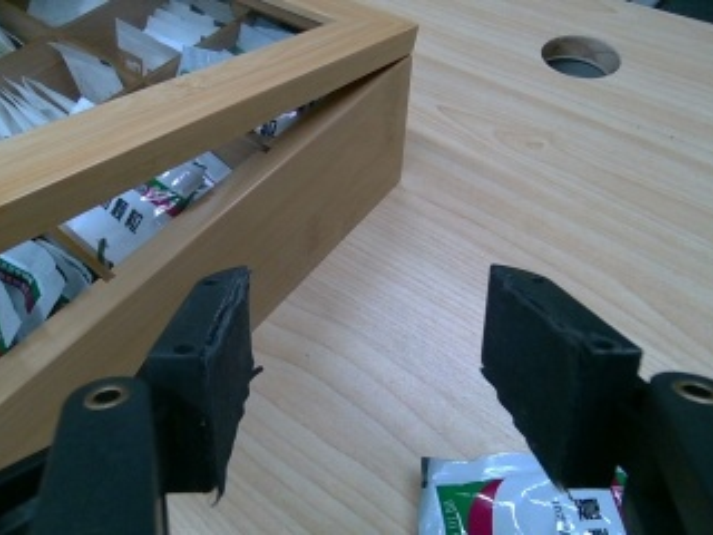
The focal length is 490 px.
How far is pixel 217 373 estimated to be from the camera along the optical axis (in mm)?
73

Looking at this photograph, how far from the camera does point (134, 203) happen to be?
15.7 cm

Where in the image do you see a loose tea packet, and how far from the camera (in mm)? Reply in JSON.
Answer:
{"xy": [511, 502], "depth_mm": 166}

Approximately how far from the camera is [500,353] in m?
0.10

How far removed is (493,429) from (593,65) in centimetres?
26.1

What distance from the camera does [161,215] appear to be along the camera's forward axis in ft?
0.50

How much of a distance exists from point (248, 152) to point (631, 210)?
0.642 ft

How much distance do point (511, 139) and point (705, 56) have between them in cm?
15.9

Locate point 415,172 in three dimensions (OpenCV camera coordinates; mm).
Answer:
(32, -52, 270)

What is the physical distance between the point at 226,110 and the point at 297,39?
55 mm

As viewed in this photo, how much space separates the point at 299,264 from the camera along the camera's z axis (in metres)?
0.22

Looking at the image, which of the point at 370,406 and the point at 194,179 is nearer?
the point at 194,179

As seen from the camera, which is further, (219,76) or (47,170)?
(219,76)

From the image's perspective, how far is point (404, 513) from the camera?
6.84 inches

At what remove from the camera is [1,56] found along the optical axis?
21.9 cm

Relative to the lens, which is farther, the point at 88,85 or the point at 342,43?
the point at 88,85

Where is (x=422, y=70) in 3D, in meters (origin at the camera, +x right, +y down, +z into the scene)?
(0.043, -0.131, 0.324)

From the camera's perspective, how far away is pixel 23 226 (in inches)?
4.44
